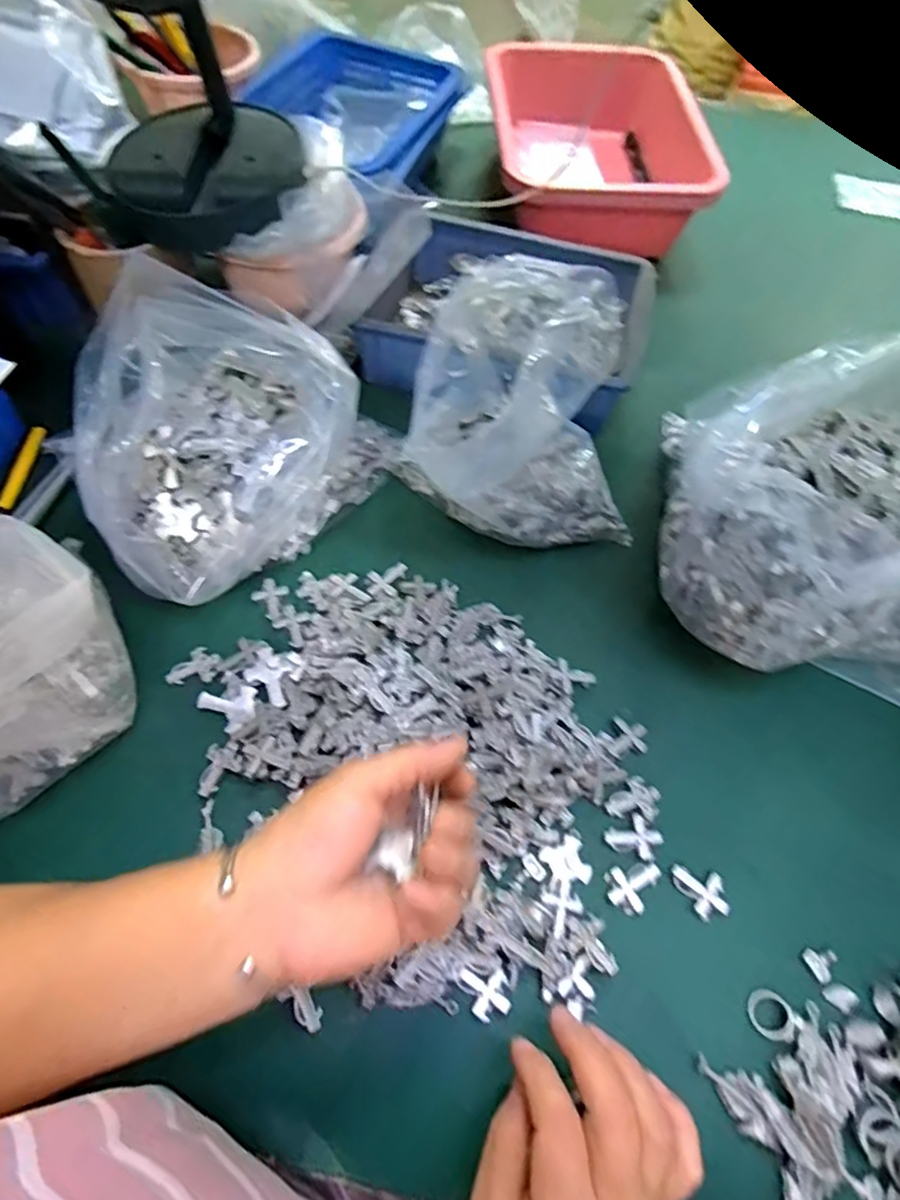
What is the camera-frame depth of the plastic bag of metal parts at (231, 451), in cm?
43.6
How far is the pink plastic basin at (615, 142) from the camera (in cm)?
69.0
